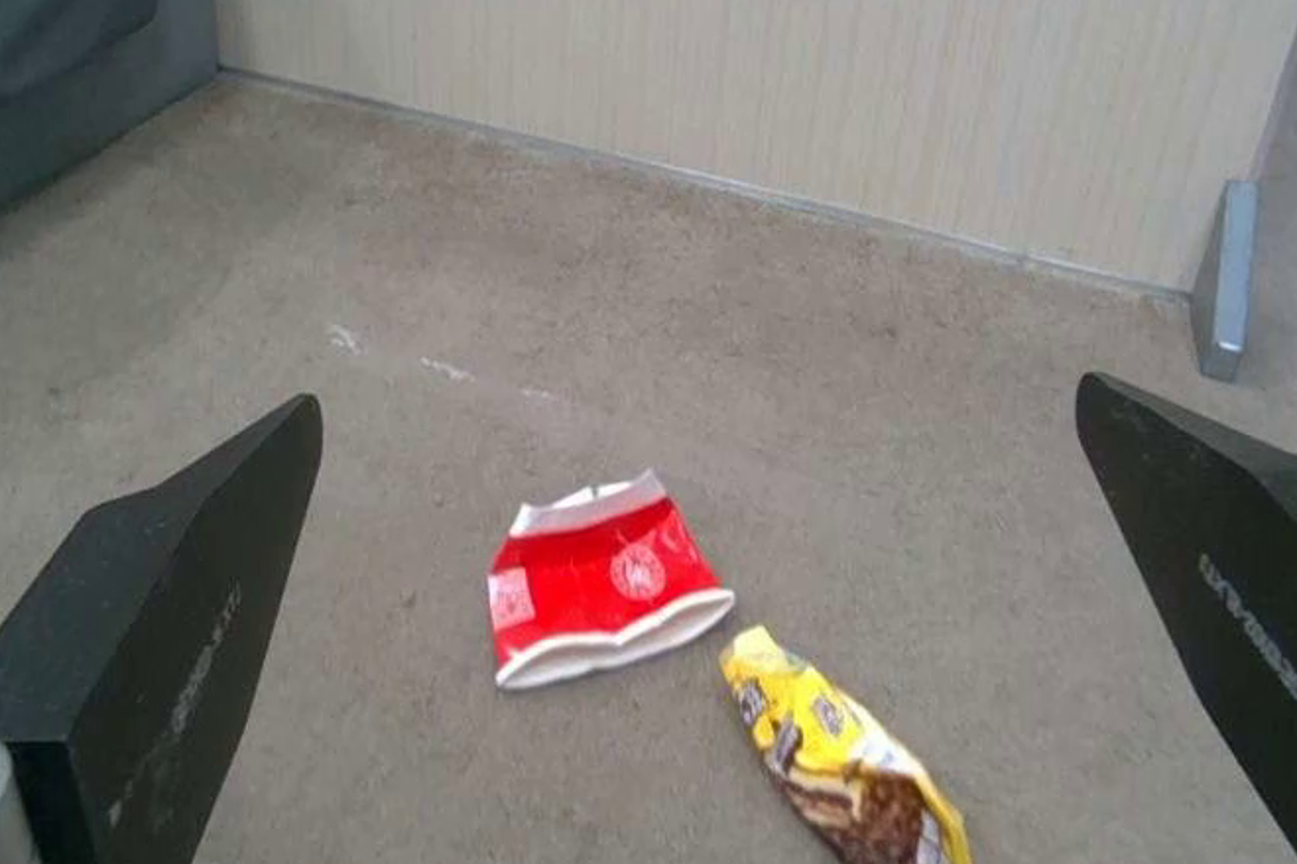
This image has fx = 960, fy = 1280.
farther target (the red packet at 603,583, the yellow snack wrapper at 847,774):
red packet
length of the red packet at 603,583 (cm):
15.2
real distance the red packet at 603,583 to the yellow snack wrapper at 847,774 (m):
0.191
